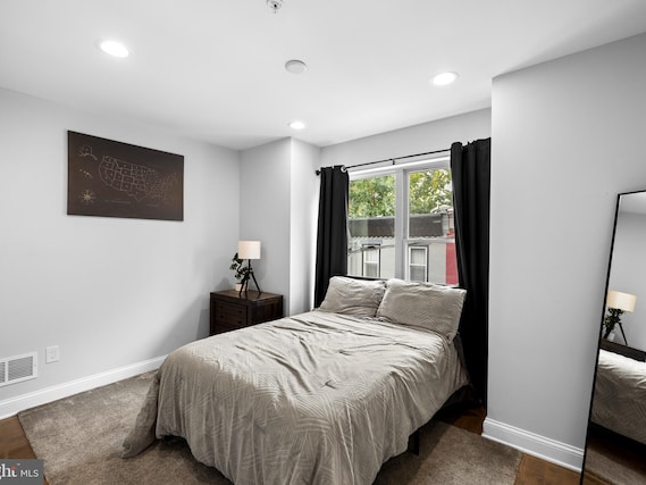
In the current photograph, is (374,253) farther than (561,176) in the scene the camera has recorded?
Yes

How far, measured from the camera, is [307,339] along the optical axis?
234 cm

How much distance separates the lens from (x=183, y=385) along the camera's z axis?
1.96 metres

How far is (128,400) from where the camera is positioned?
9.14 feet

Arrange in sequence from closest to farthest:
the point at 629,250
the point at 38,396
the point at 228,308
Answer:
the point at 629,250 < the point at 38,396 < the point at 228,308

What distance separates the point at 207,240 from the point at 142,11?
2.55 metres

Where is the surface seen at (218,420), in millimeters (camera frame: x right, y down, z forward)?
(-552, 944, 1735)

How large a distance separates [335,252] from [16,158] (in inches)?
113

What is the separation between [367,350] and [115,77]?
8.46 ft

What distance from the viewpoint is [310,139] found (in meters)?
3.72

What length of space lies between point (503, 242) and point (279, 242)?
2.30m

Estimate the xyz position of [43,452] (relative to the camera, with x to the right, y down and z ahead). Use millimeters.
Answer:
(-1760, 1324, 2084)

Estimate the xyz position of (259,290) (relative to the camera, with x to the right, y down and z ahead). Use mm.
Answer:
(-740, 555, 3813)

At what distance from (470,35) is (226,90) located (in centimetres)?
172

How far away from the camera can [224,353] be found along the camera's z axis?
201cm

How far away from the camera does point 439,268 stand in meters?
3.16

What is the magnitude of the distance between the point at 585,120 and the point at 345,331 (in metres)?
2.09

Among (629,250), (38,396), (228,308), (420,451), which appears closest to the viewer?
(629,250)

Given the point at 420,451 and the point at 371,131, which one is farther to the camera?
the point at 371,131

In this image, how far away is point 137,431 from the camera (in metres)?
2.05

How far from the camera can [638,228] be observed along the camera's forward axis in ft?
5.56

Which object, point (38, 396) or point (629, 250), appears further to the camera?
point (38, 396)

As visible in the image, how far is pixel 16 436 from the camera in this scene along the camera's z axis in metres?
2.27
